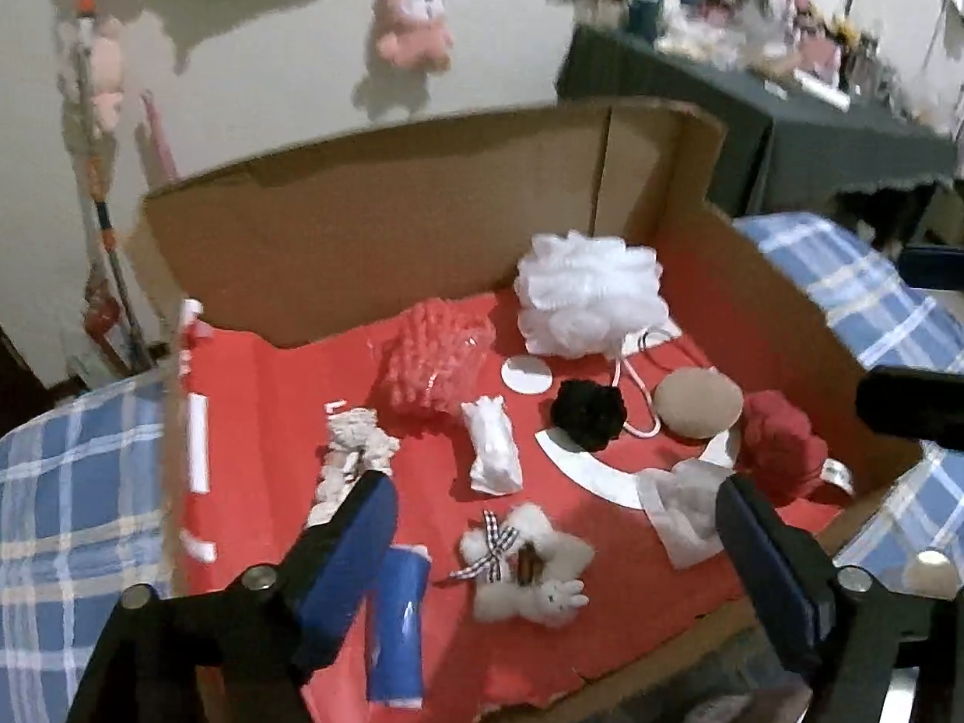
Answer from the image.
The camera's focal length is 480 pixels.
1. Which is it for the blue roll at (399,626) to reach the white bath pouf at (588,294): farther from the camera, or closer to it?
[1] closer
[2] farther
2
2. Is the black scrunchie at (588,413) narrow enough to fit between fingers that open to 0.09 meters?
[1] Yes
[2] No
1
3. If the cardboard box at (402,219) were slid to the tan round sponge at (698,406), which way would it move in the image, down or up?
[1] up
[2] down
2
